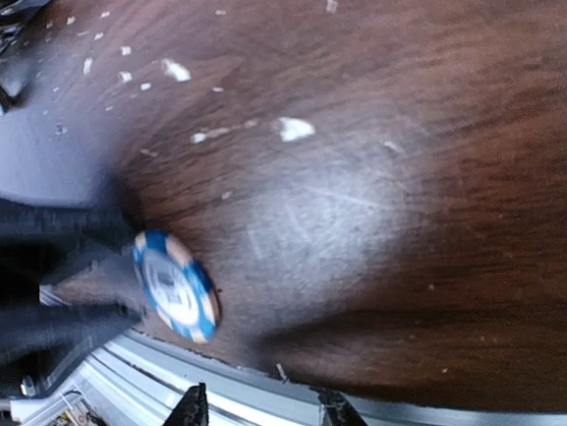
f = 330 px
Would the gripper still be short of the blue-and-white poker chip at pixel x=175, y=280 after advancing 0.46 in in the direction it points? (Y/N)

Y

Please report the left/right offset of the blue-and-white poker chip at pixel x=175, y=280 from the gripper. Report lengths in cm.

2.7 cm left

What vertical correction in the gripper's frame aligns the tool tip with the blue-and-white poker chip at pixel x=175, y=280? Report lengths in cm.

3.0 cm up

